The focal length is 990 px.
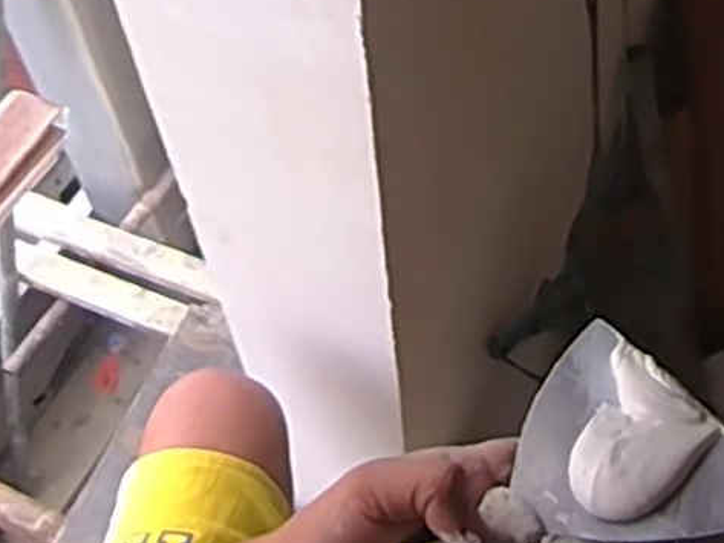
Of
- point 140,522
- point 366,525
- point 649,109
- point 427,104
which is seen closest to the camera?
point 366,525

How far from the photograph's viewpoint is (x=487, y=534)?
0.415m

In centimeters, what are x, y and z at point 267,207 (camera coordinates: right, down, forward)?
(-7.2, -5.0, 79.2)

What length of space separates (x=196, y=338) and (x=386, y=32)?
2.238ft

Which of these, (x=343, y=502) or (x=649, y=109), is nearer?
(x=343, y=502)

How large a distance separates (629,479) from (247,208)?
0.477 metres

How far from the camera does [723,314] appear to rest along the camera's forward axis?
2.011 metres

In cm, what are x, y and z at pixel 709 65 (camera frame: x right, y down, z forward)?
(56.5, -33.8, 157.2)

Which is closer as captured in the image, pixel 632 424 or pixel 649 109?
pixel 632 424

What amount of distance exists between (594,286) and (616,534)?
1.088 m

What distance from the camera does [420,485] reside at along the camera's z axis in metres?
0.405

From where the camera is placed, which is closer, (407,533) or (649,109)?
(407,533)

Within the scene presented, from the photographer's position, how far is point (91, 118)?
9.241 ft

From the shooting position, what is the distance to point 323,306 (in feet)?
2.821

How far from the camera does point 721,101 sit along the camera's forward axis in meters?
1.621

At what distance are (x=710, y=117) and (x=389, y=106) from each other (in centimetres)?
89.8

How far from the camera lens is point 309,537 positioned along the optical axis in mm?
424

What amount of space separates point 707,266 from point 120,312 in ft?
5.252

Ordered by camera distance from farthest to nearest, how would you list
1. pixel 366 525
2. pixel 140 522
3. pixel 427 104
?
pixel 427 104
pixel 140 522
pixel 366 525

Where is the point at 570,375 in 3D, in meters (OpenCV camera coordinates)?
(0.102, 0.051, 0.477)

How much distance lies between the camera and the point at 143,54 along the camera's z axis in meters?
0.689

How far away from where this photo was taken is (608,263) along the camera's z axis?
145.3cm

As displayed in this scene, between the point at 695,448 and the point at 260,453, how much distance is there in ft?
1.564
